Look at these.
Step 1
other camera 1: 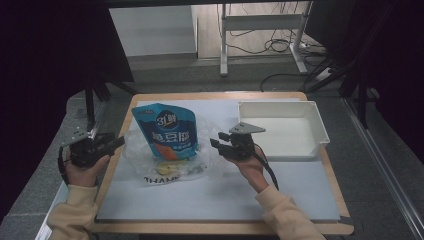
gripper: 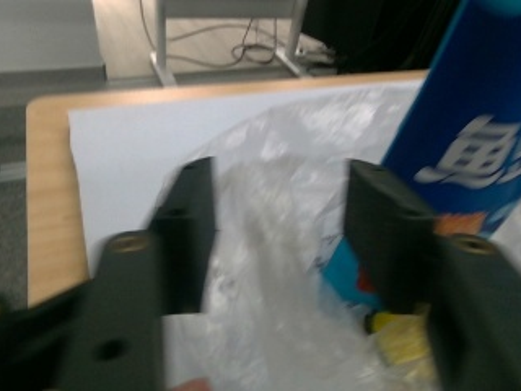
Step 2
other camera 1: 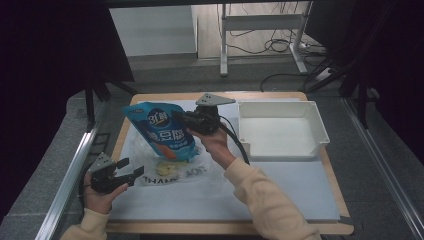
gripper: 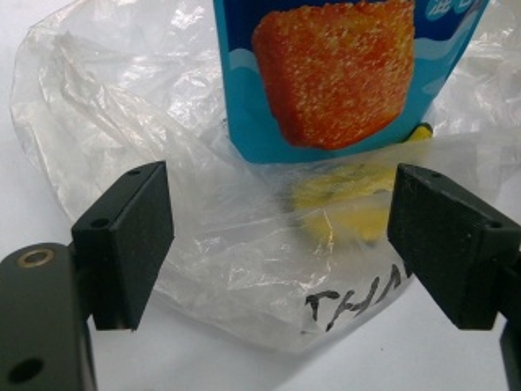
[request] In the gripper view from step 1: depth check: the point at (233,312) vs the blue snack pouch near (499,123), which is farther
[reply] Seen from the camera, of the point at (233,312) and the blue snack pouch near (499,123) the further one is the point at (233,312).
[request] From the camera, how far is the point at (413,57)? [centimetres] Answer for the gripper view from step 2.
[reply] Relative to the camera, the point at (413,57) sits at a depth of 17.7 centimetres.
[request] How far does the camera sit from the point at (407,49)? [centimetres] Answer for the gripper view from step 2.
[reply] The distance between the lens and the point at (407,49) is 17.2 centimetres.
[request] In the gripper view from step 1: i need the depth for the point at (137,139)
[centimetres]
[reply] In camera coordinates, the point at (137,139) has a depth of 36.1 centimetres.
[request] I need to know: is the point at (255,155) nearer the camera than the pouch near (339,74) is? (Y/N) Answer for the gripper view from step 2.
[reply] N
